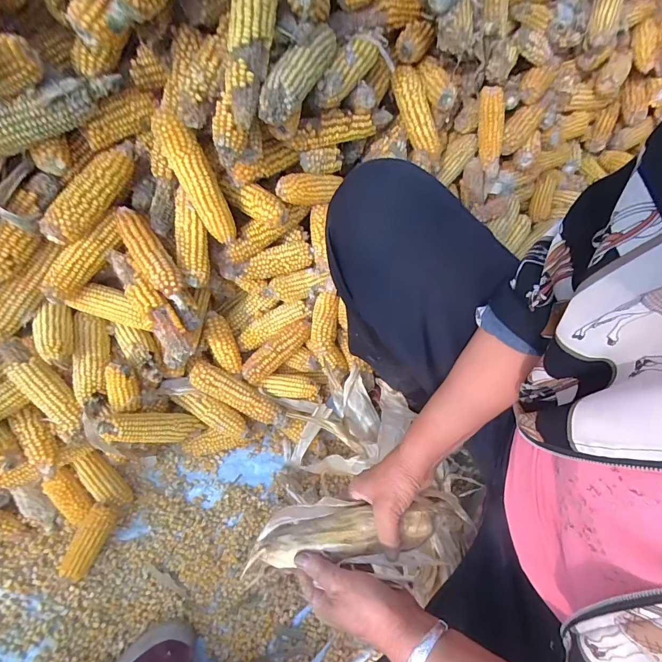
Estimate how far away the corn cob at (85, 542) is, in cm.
65.7
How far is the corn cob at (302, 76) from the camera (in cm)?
52.6
